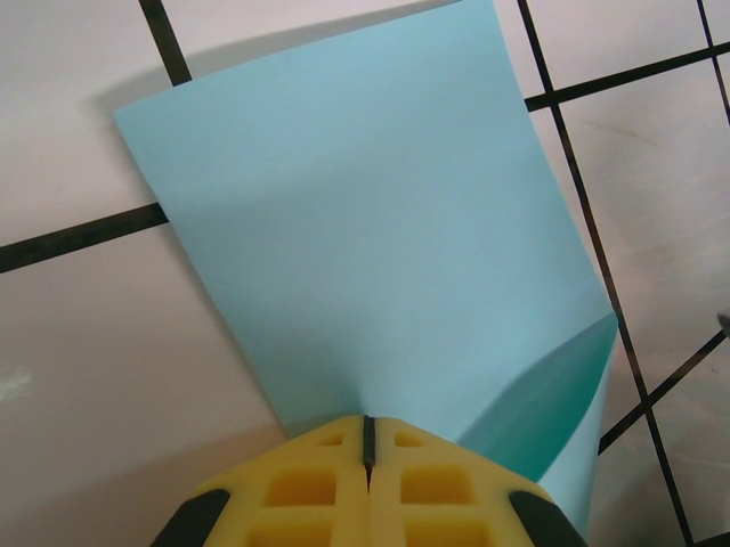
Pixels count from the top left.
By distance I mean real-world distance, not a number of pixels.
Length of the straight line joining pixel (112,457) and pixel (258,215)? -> Roughly 50 mm.
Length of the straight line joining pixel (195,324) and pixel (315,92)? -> Roughly 55 mm.
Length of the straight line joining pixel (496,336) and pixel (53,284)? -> Roughly 97 mm.
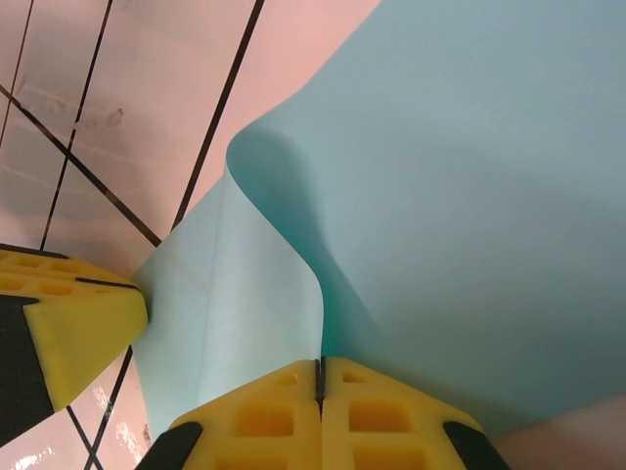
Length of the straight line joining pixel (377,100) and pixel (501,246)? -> Roughly 45 mm.
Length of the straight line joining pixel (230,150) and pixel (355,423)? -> Roughly 87 mm.
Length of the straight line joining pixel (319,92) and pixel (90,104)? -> Roughly 134 mm.
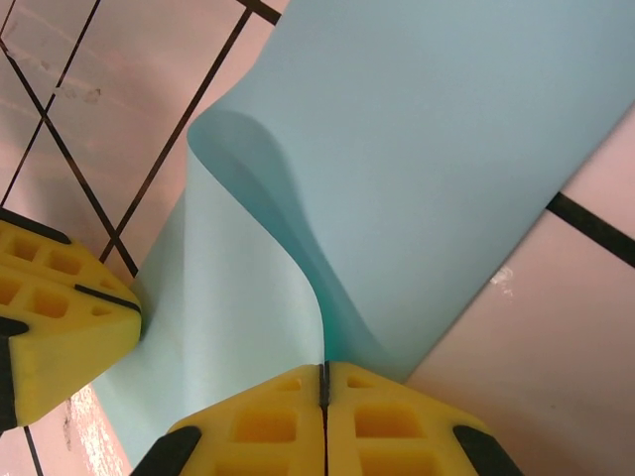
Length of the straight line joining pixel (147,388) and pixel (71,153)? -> Roughly 117 mm.
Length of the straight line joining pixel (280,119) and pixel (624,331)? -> Roughly 93 mm.
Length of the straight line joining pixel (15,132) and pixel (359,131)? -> Roughly 220 mm.
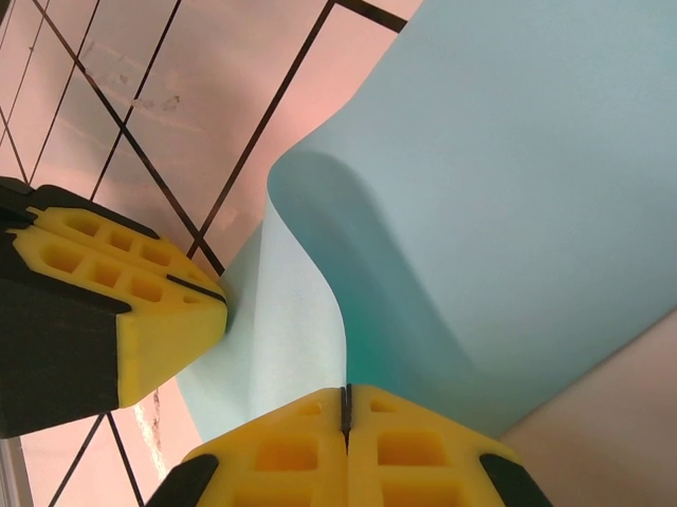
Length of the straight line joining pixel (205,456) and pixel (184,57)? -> Roughly 181 mm.
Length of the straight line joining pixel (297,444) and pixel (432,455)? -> Roughly 23 mm.
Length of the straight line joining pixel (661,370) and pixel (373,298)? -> Roughly 62 mm.
